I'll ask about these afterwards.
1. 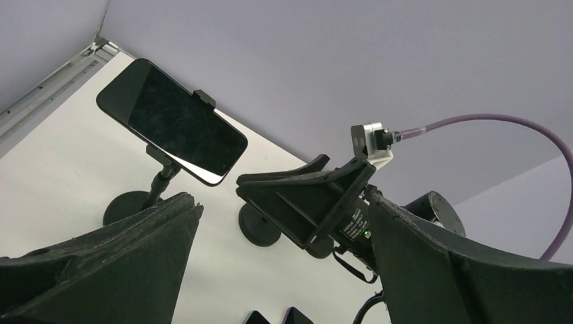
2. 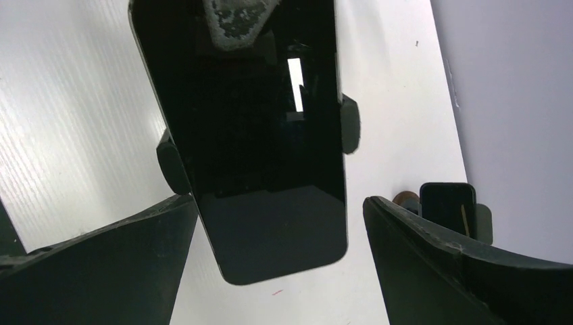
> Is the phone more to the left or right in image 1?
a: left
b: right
a
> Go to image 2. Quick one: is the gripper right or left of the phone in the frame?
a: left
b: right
a
